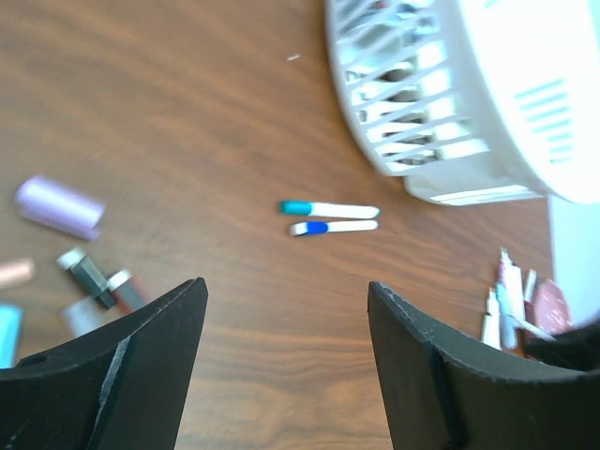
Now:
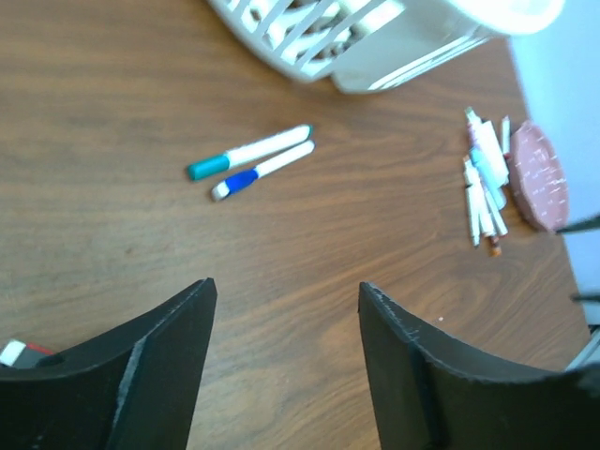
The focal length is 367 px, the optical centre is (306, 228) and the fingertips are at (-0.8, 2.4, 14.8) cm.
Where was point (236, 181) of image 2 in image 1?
[311, 227]
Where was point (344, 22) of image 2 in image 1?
[431, 145]
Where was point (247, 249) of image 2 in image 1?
[300, 284]
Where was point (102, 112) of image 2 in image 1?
[241, 139]
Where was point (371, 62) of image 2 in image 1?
[441, 179]
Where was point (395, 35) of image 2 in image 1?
[468, 165]
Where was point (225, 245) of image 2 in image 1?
[285, 272]
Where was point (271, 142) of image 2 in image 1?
[345, 209]
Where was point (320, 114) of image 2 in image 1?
[385, 204]
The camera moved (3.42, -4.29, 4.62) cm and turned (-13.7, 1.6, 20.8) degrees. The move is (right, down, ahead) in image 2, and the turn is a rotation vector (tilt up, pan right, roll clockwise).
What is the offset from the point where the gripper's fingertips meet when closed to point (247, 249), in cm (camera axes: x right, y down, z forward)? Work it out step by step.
Same point in image 1: (300, 284)
Lens distortion: small
Corrected for the turn = (300, 284) rotated by (13.7, -1.6, -20.8) degrees = (294, 198)
Disparity in y = 198 - 249 = -51 px
Pixels from centre = 198 - 228 = -30 px
Depth = (focal length * move down - pixels from centre * move ahead) / disparity = (367 * (-4.29) - (-30) * 4.62) / (-51) = (-1574.43 - (-138.6)) / (-51) = -1435.83 / (-51) = 28.2 cm
Right of the camera = (x - centre x) * depth / focal length = (247 - 306) * 28.2 / 367 = -4.5 cm
Down from the camera = (y - centre y) * depth / focal length = (249 - 228) * 28.2 / 367 = 1.6 cm
Offset = (right, down, depth) - fingertips = (-4.5, 1.6, 28.2) - (-0.8, 2.4, 14.8) = (-3.7, -0.8, 13.4) cm
Would closing now pinch that exact spot? no
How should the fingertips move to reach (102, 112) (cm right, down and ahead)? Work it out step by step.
Same point in image 1: (241, 139)
Lens distortion: small
Corrected for the turn = (241, 139) rotated by (13.7, -1.6, -20.8) degrees = (178, 74)
Disparity in x = 178 - 102 = 76 px
Pixels from centre = 178 - 306 = -128 px
Depth = (focal length * move right - pixels from centre * move ahead) / disparity = (367 * 3.42 - (-128) * 4.62) / 76 = (1255.14 - (-591.36)) / 76 = 1846.5 / 76 = 24.3 cm
Right of the camera ~ -13.7 cm
Down from the camera ~ -7.7 cm
Offset = (right, down, depth) - fingertips = (-13.7, -7.7, 24.3) - (-0.8, 2.4, 14.8) = (-12.9, -10.1, 9.5) cm
Would closing now pinch that exact spot? no
